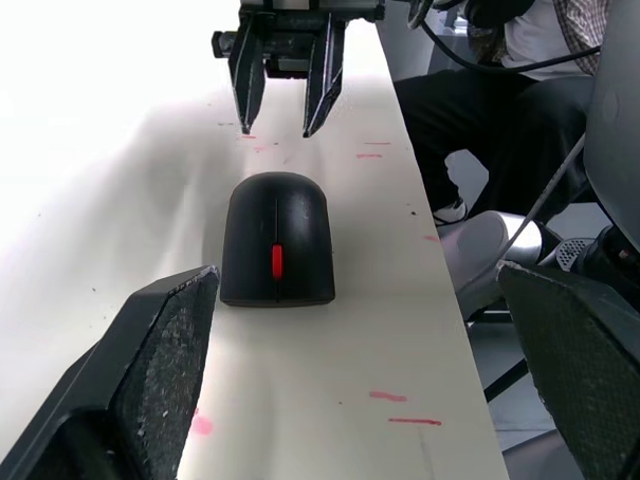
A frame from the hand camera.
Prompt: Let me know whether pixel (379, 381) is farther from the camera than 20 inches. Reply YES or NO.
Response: NO

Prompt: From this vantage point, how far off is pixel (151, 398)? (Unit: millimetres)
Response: 64

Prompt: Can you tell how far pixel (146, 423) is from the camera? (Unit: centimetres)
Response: 6.2

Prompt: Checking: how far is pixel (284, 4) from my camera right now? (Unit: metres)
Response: 0.215

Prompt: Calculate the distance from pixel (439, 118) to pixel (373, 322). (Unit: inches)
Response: 32.8

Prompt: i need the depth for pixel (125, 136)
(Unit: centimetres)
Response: 32.9

